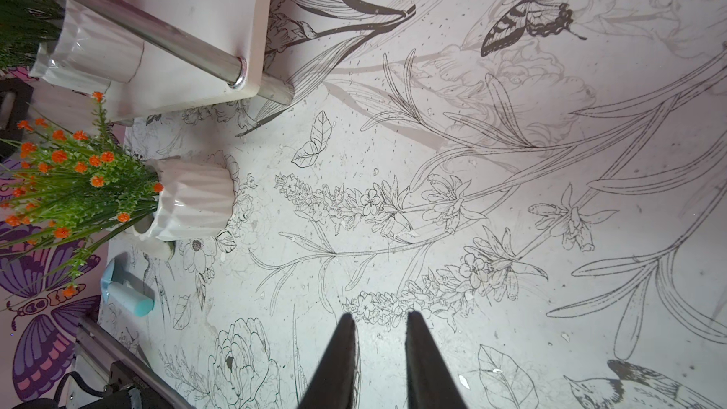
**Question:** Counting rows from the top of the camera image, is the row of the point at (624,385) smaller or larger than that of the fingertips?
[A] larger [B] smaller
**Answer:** A

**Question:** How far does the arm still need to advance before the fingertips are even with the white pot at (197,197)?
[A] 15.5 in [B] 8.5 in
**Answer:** B

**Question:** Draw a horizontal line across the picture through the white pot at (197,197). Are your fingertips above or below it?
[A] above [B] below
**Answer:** B

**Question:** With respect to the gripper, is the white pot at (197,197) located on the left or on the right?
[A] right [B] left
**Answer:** B

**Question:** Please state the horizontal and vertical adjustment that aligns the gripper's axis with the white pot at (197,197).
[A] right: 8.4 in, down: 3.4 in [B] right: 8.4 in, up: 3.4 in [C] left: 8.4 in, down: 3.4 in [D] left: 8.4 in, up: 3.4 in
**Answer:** C

